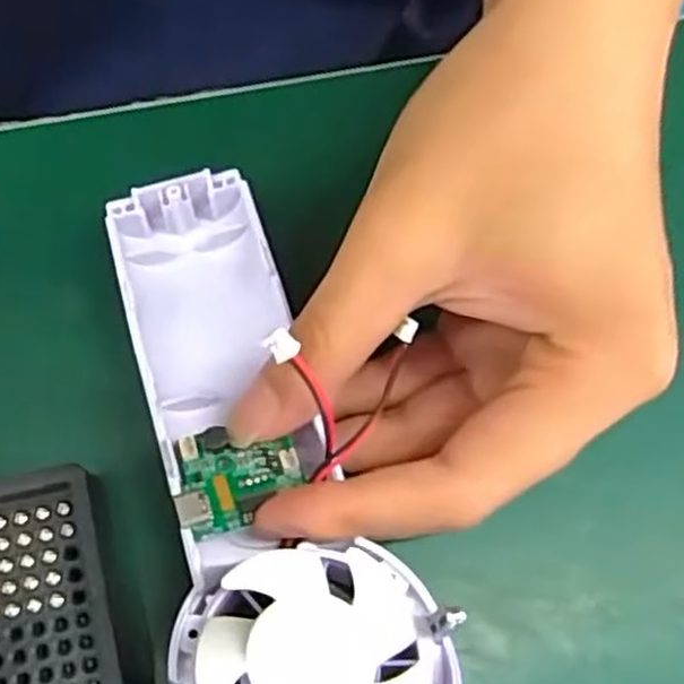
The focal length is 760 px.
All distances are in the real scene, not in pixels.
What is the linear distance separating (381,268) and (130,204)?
0.304 ft

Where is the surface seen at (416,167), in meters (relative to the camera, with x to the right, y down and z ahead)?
(0.014, -0.035, 0.177)

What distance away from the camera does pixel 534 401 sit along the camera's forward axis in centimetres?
16.3

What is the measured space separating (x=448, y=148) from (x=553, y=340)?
0.046 metres

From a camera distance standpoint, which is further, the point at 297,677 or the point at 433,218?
the point at 433,218

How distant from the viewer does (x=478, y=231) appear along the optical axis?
174mm

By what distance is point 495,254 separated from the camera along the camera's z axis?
6.82 inches

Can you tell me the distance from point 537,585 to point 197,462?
0.100m

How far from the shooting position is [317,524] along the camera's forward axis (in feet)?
0.562

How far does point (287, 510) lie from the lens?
174 mm

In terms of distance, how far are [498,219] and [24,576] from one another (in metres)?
0.143

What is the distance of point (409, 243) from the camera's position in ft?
0.571

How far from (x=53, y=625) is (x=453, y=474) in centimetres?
10.9

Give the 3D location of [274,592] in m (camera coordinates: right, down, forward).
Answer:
(-0.015, 0.055, 0.156)

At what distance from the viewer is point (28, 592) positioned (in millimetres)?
182

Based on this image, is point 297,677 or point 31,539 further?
point 31,539

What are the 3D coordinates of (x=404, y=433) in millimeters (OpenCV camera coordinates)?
(15, 26, 207)

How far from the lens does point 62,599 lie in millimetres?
182

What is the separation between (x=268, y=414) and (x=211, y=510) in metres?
0.028

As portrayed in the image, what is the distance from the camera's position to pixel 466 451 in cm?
16.3
